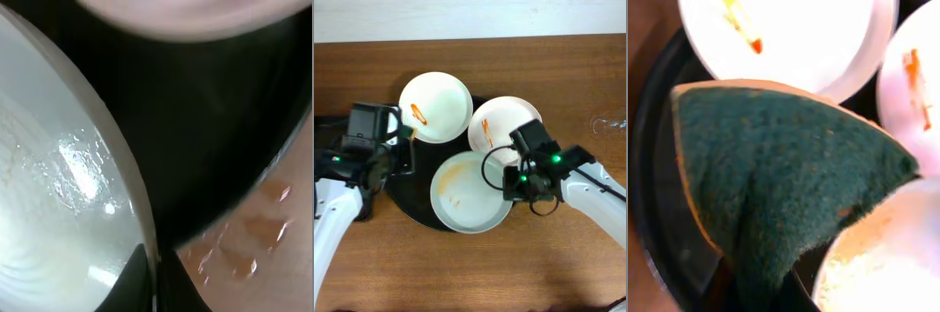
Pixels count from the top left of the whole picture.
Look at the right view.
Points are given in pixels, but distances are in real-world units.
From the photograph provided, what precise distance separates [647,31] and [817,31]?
153mm

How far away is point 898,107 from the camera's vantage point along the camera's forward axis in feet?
0.925

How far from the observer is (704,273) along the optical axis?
0.228m

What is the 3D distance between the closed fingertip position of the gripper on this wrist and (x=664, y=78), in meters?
0.181

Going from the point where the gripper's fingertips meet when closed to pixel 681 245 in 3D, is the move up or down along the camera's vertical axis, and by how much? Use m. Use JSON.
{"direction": "down", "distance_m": 0.040}

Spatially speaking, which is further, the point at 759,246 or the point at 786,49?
the point at 786,49

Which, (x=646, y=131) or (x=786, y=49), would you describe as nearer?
(x=646, y=131)

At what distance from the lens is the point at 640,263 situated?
0.216 m

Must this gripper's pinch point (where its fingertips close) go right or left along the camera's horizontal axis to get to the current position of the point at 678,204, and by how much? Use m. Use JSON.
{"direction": "left", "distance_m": 0.077}

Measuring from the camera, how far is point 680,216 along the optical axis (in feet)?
0.741

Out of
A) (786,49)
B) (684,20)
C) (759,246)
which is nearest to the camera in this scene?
(759,246)

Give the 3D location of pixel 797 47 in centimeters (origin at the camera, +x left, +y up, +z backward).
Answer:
(-1.2, 10.0, -26.0)

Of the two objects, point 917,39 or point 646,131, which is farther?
point 917,39

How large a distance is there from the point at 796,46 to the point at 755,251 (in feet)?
0.754

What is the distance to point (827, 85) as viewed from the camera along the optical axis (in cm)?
26.3

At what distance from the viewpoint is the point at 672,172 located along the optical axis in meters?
0.224

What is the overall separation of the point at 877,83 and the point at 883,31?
47mm

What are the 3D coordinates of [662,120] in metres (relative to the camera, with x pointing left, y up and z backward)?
(0.100, 0.030, -0.223)

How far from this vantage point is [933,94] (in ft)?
0.970

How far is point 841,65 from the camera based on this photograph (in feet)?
0.882

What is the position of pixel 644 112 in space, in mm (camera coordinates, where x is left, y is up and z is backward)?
(111, 35, -213)

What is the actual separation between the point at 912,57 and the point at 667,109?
0.239m

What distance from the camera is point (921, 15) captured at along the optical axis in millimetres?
271

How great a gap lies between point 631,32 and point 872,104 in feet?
0.746

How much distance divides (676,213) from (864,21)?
0.799 ft

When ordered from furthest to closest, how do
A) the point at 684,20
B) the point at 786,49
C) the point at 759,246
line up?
the point at 786,49 → the point at 684,20 → the point at 759,246

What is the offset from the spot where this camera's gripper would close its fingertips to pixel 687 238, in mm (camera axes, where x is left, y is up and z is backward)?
(71, -35, -132)
